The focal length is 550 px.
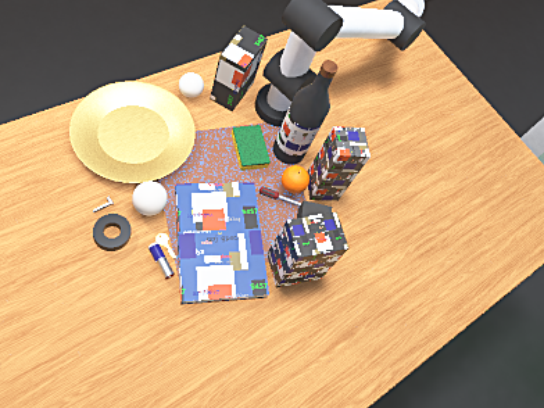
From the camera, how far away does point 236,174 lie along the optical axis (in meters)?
1.196

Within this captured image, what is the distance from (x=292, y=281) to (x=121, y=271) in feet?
1.052

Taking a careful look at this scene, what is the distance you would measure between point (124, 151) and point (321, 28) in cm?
48.0

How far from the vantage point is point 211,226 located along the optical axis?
110.9 cm

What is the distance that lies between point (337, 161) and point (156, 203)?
0.356m

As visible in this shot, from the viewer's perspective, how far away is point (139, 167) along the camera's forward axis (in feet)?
3.746

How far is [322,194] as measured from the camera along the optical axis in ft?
3.908

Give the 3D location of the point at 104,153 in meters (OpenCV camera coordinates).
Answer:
(-0.343, -0.105, 1.140)

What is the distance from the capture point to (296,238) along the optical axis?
976 mm

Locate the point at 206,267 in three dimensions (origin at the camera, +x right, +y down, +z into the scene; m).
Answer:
(-0.124, 0.118, 1.071)

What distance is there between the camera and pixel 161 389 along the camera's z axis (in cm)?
98.3

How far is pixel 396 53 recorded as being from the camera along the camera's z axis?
147.6 centimetres

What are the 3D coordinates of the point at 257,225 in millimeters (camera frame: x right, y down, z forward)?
(-29, 42, 1133)

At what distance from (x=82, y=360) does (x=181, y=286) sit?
20.0 centimetres

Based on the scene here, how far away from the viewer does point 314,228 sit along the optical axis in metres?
0.992

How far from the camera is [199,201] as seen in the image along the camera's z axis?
1.126m
